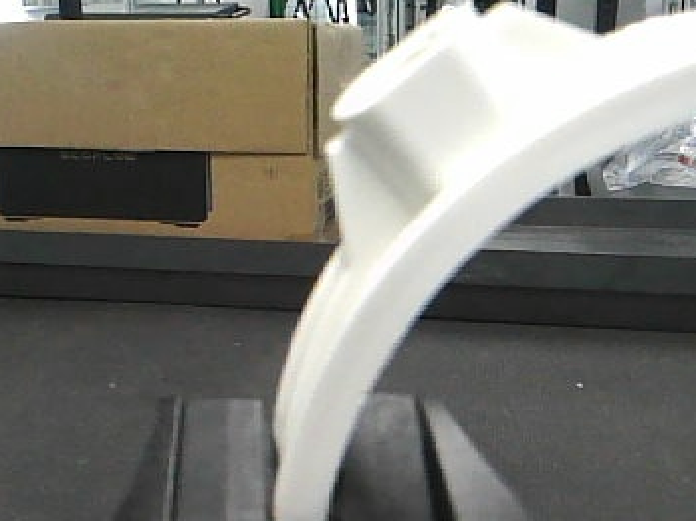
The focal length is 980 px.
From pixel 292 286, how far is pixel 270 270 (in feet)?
0.09

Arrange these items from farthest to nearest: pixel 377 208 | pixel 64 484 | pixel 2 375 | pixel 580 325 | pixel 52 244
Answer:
pixel 52 244 → pixel 580 325 → pixel 2 375 → pixel 64 484 → pixel 377 208

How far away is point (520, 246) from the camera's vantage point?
931 millimetres

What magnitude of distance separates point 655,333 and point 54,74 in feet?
2.07

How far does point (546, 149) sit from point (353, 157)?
0.064ft

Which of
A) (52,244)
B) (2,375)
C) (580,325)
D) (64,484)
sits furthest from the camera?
(52,244)

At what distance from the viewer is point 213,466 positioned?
9.7cm

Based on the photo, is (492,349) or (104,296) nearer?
(492,349)

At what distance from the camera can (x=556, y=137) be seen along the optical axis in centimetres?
7.9

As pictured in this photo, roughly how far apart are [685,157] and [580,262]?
0.74 m

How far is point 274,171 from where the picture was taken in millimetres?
969

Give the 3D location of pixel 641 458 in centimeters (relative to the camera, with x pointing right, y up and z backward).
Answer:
(21.2, -14.4, -74.1)

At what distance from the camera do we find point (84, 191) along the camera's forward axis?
1.00 m

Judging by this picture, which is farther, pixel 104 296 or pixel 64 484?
pixel 104 296

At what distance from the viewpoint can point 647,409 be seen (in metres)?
0.81

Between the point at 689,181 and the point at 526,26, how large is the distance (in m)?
1.52

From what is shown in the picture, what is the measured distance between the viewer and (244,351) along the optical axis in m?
0.91

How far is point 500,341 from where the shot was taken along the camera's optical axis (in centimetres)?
91.9

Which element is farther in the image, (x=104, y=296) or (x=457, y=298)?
(x=104, y=296)

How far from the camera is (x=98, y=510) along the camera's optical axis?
27.18 inches

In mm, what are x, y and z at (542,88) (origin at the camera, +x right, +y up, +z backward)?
(16, 15, -83)

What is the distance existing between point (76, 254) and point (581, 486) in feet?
1.82

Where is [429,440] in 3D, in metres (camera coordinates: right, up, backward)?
(0.008, -0.018, -0.101)
